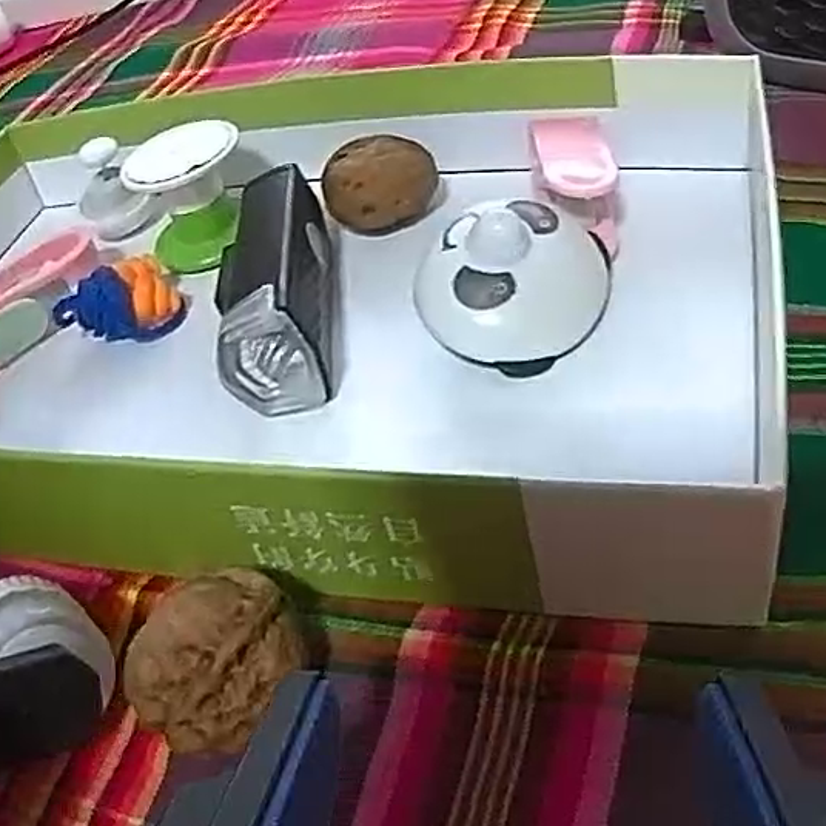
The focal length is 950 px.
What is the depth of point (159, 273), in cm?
23.2
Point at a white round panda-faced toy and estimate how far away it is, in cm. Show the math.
Pixel: (512, 288)
Edge pixels: (434, 249), (597, 324)
Span in pixels = √((597 − 434)² + (324 − 249)²) = 179 px
Actual span ≈ 3.8 cm
Depth = focal length × actual span ÷ span in pixels = 950 × 3.8 ÷ 179 = 20.2 cm
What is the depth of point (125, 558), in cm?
17.3
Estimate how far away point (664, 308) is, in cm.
20.9
